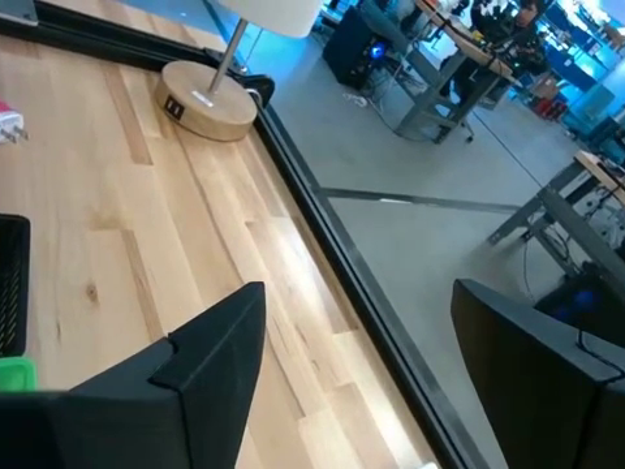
Q: How far does the spot at (612, 95) sit from the spot at (336, 305)? Report lengths in m. Tell me briefly.
A: That's roughly 4.52 m.
Q: In this picture, how far from the camera is the spot at (361, 168)? Report lengths in m. Tell me briefly.
A: I'd estimate 2.82 m.
Q: Which object lies further away from the lens, the spot at (336, 305) or the spot at (520, 111)? Tell me briefly.
A: The spot at (520, 111), by depth.
Q: How far apart, point to point, are the spot at (222, 404) and the spot at (361, 168)? Report lengths in m. Tell me briefly.
A: It comes to 2.81 m.
Q: please estimate depth for the spot at (612, 95)
Report lengths in m. Tell me briefly.
A: Roughly 3.80 m from the viewpoint.
